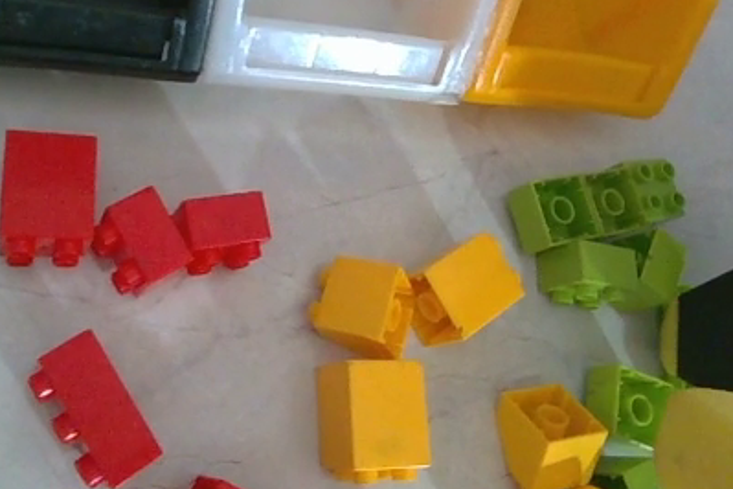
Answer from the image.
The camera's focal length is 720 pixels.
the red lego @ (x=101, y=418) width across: 0.026 metres.
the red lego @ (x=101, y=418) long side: 0.047 metres.
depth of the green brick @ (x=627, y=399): 0.317 metres.
